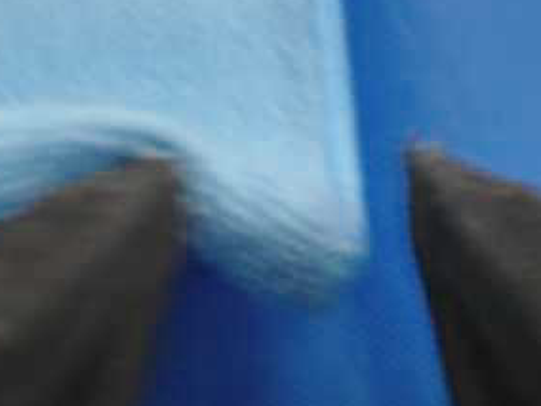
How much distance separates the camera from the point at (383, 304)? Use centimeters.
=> 19.4 centimeters
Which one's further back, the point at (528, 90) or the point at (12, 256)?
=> the point at (528, 90)
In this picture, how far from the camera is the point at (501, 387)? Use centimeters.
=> 13.4 centimeters
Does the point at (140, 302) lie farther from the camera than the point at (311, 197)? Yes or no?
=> no
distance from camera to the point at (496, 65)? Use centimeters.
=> 20.8 centimeters
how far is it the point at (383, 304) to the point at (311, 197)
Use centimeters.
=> 2.5 centimeters
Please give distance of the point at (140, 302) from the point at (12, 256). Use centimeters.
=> 3.0 centimeters
